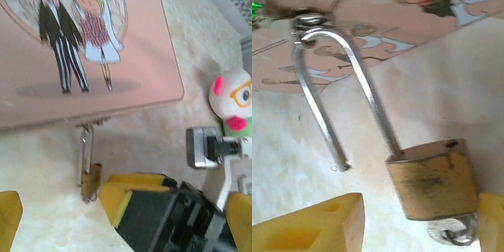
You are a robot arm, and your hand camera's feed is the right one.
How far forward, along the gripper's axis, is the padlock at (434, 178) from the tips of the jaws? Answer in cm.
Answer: 0.9cm
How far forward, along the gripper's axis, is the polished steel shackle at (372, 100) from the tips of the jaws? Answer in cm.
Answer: 2.3cm
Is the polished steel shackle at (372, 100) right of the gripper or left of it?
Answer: left
